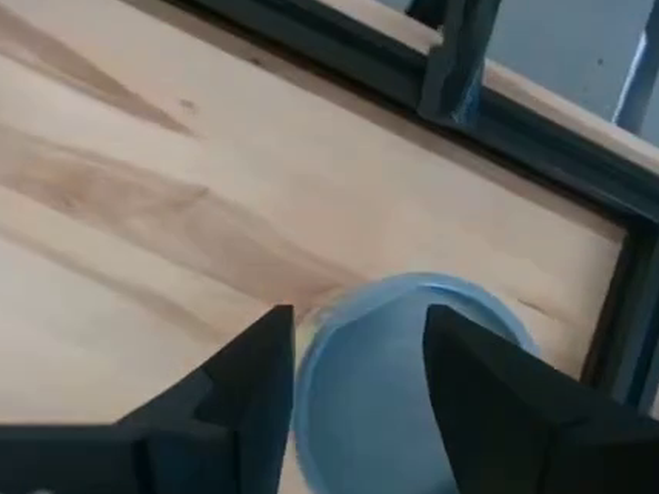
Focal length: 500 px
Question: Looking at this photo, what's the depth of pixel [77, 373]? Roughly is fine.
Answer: 18 centimetres

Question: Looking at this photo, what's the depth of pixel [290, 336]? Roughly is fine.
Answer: 9 centimetres

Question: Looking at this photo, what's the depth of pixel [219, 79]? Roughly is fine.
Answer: 21 centimetres

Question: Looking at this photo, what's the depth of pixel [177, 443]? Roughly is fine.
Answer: 4 centimetres

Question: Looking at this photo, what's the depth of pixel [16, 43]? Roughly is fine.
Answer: 19 centimetres

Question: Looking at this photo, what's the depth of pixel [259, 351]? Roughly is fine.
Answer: 8 centimetres

